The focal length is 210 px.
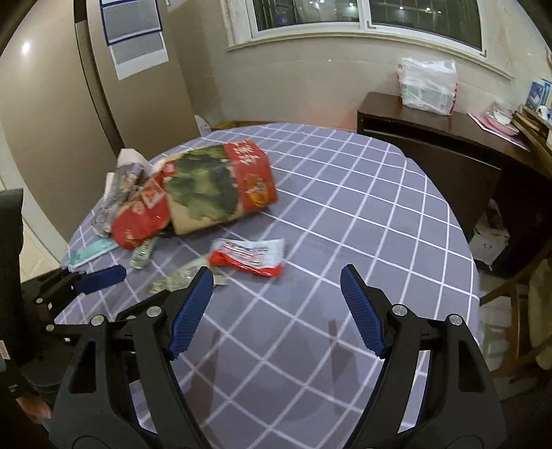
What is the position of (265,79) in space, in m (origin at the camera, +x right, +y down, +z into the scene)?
(-0.070, -0.792, 1.083)

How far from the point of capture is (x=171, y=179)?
16.8cm

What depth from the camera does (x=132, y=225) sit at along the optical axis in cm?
19.7

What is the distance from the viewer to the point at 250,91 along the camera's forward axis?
1.182 m

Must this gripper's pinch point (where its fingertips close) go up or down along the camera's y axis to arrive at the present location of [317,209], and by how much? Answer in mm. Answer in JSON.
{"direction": "up", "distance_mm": 40}

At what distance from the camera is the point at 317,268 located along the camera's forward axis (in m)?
0.166

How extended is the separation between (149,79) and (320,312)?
107.0cm

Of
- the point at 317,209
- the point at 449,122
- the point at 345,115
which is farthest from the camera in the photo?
the point at 345,115

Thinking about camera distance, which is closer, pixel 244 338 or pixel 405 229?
pixel 244 338

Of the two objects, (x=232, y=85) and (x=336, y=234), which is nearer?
(x=336, y=234)

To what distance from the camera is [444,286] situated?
0.422ft

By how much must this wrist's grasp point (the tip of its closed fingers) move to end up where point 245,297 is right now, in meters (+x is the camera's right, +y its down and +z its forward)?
(-0.026, 0.029, 0.027)

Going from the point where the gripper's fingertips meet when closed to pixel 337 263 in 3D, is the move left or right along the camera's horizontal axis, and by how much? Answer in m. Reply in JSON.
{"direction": "right", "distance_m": 0.048}

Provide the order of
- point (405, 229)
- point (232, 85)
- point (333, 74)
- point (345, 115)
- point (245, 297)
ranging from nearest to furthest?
1. point (245, 297)
2. point (405, 229)
3. point (333, 74)
4. point (345, 115)
5. point (232, 85)

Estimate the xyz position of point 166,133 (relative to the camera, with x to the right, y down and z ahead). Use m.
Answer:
(-0.545, -0.391, 0.898)

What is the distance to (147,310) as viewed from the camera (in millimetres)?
69

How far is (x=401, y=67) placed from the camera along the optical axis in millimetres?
597

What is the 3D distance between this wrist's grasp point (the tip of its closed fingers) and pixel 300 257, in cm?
5.1

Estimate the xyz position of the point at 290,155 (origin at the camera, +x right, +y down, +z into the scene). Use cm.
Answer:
(1.9, -8.3, 30.3)

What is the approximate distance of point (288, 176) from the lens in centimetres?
26.6

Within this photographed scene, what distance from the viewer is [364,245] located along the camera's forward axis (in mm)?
175

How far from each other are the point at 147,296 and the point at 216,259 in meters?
0.082

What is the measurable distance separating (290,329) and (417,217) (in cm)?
16.6

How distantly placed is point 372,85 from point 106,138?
1.227 metres

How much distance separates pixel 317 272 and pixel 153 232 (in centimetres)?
16.8

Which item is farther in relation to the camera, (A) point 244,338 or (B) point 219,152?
(B) point 219,152

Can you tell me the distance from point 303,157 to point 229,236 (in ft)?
0.525
